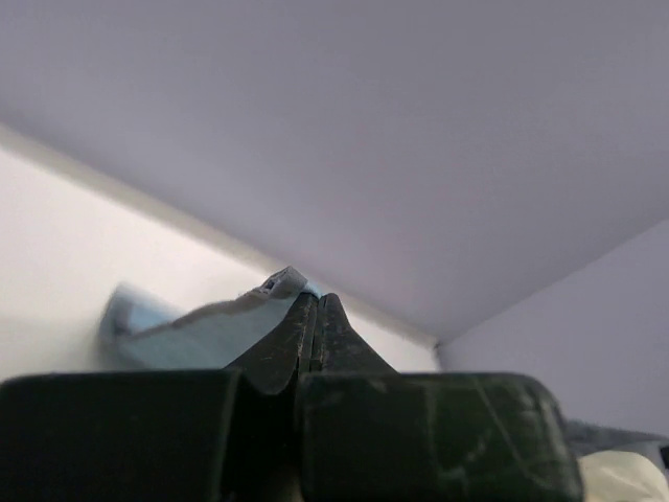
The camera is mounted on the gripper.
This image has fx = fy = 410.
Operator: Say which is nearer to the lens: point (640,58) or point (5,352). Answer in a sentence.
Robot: Point (5,352) is nearer.
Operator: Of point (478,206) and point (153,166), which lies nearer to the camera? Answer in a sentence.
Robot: The closer one is point (153,166).
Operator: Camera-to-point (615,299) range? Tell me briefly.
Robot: 0.760 metres.
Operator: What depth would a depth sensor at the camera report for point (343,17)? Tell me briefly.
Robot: Roughly 0.435 metres from the viewpoint.
